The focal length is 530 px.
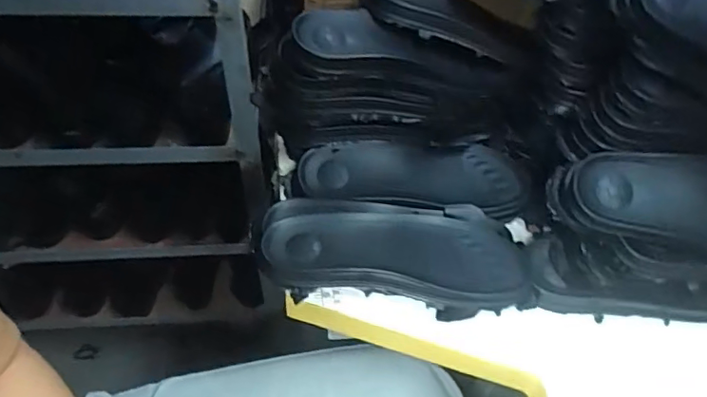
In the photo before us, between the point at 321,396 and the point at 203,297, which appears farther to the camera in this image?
the point at 203,297

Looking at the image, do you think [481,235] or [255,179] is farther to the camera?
[255,179]

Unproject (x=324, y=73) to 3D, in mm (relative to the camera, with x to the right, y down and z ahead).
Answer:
(-27, -116, 493)

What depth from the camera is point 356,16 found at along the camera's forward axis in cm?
52.7

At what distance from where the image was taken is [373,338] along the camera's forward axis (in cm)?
47.3

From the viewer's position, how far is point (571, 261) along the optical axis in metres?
0.494

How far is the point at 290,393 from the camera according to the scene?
49.7 cm

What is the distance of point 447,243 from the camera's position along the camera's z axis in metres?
0.485

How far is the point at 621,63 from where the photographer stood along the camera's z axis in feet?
1.607

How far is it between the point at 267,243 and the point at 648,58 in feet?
1.233

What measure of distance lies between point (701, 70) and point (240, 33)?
1.602ft

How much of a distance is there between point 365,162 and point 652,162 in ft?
0.873

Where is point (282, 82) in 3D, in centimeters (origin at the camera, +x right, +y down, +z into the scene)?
(-6.9, -11.3, 51.3)

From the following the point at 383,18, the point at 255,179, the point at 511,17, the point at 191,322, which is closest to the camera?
the point at 383,18

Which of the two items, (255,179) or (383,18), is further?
(255,179)

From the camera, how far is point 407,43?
1.755ft

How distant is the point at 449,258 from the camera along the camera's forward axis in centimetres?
47.0

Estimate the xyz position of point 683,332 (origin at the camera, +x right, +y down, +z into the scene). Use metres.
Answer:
(0.291, 0.119, 0.466)

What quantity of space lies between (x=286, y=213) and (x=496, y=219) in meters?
0.208

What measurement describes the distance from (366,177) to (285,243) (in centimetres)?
12.5

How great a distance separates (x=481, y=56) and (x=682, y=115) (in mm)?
193

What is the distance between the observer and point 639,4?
0.450 metres

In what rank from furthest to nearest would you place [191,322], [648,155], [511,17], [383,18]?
[191,322] → [511,17] → [383,18] → [648,155]
